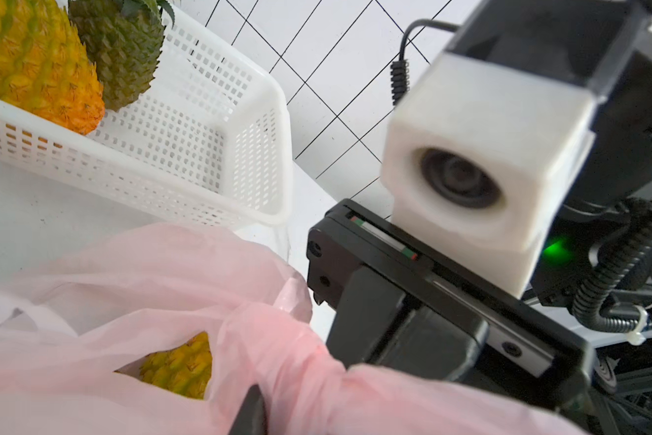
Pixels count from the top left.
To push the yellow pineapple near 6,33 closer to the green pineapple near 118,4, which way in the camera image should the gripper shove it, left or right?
right
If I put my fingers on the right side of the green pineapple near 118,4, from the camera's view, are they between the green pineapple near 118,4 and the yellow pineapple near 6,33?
no
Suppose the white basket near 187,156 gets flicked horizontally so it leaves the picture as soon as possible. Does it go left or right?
left
